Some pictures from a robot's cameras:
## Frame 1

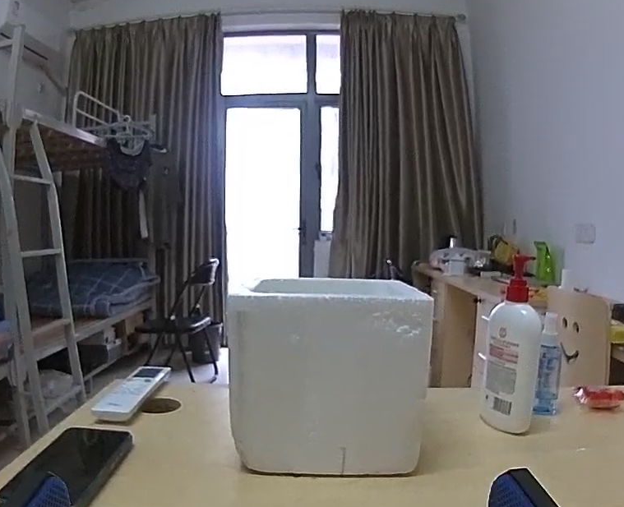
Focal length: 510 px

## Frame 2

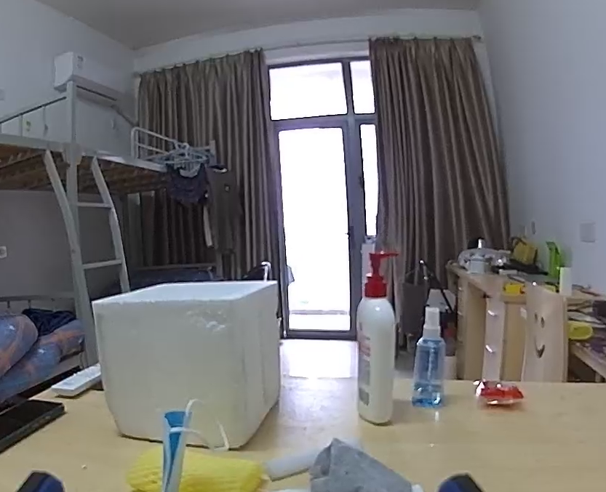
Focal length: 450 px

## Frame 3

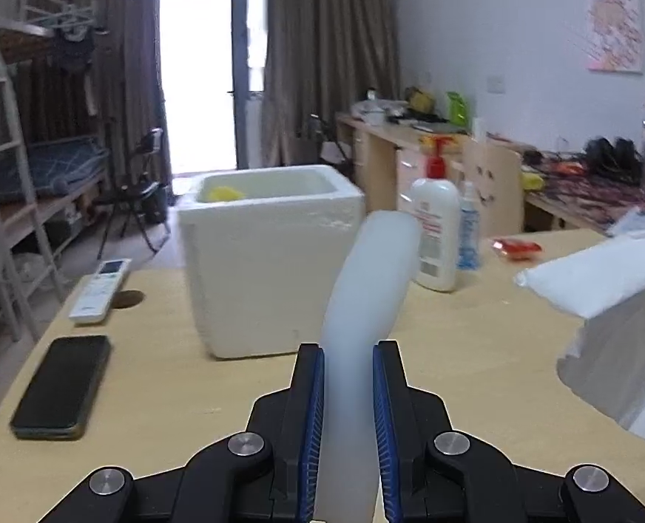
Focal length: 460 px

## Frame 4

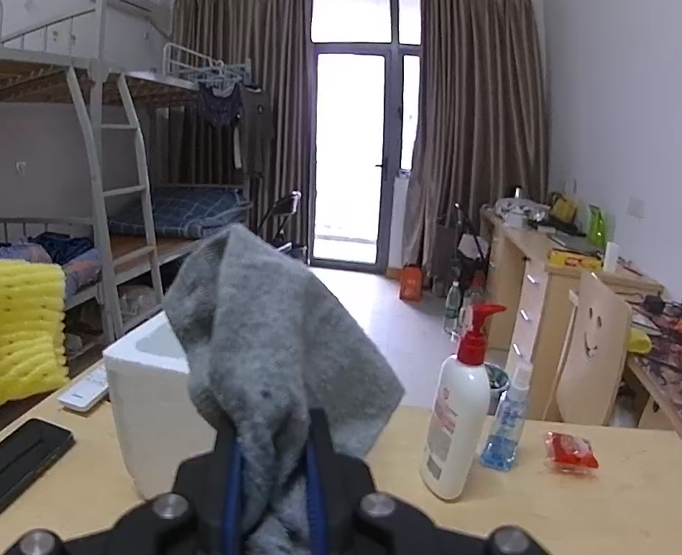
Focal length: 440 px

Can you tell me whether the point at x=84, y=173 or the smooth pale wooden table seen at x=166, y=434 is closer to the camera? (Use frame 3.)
smooth pale wooden table seen at x=166, y=434
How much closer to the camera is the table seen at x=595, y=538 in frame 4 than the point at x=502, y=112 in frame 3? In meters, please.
1.7
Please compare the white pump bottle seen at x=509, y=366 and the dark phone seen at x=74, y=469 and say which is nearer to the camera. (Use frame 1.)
dark phone
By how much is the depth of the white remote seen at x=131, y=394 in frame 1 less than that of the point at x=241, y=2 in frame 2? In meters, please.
2.9
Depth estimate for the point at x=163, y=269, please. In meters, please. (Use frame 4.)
2.9
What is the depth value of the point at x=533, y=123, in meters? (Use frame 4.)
3.1
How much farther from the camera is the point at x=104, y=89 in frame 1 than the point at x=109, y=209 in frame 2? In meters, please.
1.6
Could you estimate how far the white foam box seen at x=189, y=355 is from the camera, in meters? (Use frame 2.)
0.4
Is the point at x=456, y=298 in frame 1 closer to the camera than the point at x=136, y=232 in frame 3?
Yes.
